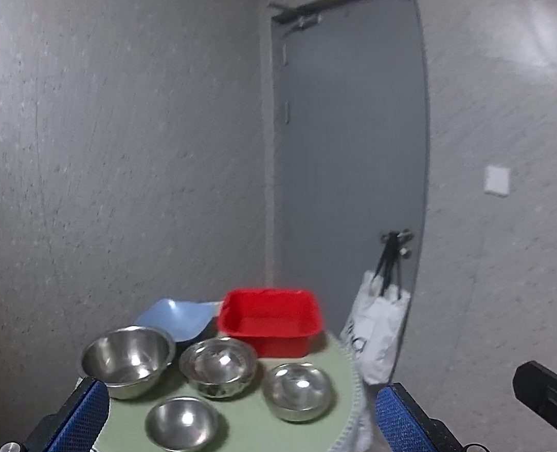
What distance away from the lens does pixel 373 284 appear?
131.0 centimetres

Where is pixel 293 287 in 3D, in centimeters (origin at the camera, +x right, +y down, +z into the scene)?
(8.5, 33.2, 170.3)

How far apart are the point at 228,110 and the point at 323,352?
45.50 inches

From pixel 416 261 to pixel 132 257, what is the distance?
3.725ft

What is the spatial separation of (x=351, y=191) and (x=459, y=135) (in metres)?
0.55

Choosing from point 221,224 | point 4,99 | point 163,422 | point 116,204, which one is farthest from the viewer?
point 221,224

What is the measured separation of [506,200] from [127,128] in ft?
4.46

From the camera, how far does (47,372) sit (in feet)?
3.10

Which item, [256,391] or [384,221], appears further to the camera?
[384,221]

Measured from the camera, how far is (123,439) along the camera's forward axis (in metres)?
0.42

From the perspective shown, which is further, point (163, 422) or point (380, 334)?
point (380, 334)

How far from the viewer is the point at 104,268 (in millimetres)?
1119

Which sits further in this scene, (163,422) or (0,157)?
(0,157)

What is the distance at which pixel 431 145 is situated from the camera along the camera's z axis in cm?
102.5

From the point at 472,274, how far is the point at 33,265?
5.133 ft

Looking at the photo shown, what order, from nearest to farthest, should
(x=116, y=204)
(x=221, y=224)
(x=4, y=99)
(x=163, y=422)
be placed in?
(x=163, y=422) → (x=4, y=99) → (x=116, y=204) → (x=221, y=224)

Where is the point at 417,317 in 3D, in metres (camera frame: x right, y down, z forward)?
(0.558, 0.334, 1.142)

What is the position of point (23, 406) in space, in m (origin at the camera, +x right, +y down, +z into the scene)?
(-1.070, 0.714, 0.853)

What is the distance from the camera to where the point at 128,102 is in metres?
1.09

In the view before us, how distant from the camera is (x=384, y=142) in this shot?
1.20 metres

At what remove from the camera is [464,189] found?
0.95 m

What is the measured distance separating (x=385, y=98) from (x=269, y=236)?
0.96 metres

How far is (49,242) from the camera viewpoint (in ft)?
3.10
